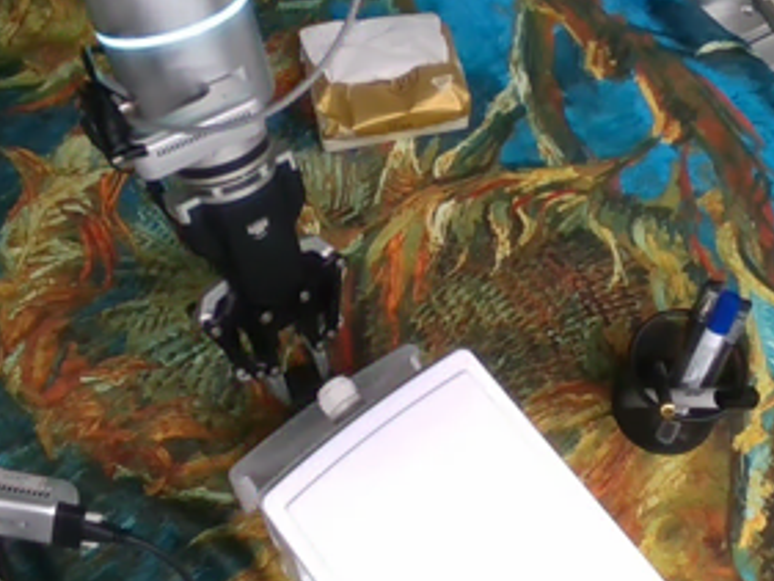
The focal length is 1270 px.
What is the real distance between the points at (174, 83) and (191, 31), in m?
0.036
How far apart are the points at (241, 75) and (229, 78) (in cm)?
0.8
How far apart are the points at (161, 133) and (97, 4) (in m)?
0.092
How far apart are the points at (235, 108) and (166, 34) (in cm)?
6.7
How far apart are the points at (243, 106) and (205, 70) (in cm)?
3.7
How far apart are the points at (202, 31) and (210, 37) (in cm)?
0.7
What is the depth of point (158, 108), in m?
0.798
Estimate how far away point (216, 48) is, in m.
0.787
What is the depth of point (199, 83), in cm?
78.8
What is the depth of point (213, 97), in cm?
79.5
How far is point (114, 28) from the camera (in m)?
0.775
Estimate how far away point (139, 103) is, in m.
0.804
